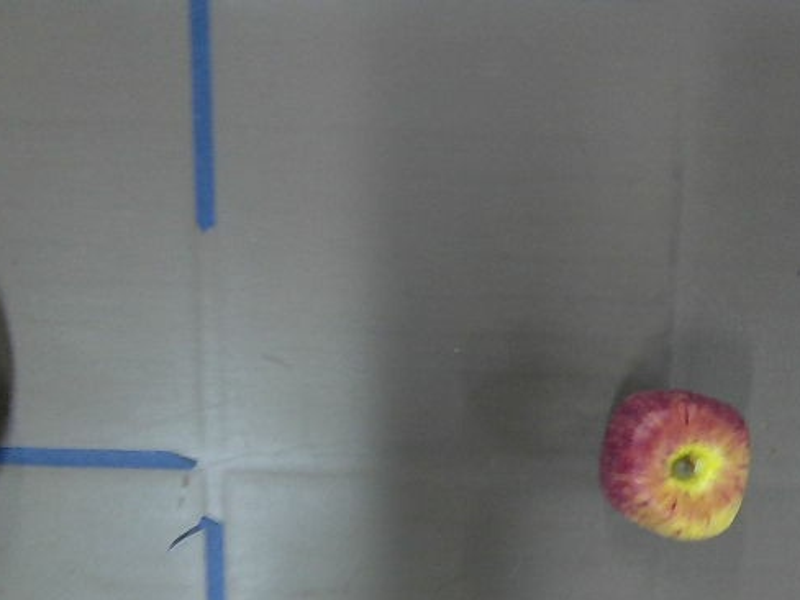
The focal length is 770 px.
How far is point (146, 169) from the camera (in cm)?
38.1
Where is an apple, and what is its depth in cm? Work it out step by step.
Location: (676, 446)
Endpoints: (604, 445), (747, 481)
Size in pixels = √((747 - 604)² + (481 - 445)²) = 147 px
Real size ≈ 6.4 cm
Depth = focal length · real size / size in pixels = 770 · 6.4 / 147 = 33.5 cm
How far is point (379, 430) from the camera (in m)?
0.402
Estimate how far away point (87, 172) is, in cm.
38.1
